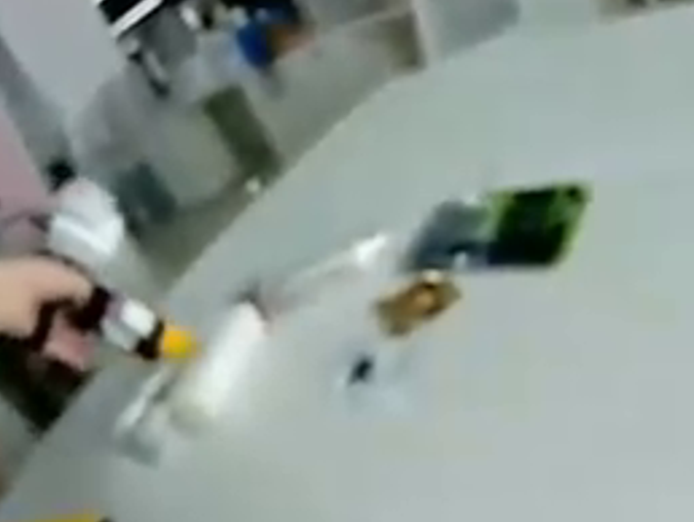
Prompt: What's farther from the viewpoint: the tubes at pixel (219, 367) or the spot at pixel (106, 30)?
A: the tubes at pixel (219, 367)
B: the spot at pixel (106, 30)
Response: B

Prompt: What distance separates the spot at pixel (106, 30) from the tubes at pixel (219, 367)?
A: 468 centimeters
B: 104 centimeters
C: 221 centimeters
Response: A

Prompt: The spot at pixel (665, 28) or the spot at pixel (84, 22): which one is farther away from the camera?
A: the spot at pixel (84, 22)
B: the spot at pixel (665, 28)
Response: A

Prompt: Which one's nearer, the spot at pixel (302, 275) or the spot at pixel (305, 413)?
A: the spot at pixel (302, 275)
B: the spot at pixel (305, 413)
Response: B

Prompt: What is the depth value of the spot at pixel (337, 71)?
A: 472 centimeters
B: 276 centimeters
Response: B

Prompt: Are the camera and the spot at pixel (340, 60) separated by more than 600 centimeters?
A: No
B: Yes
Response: A

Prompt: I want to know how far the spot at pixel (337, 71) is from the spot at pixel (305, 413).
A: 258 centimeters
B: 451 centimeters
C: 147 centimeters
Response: A

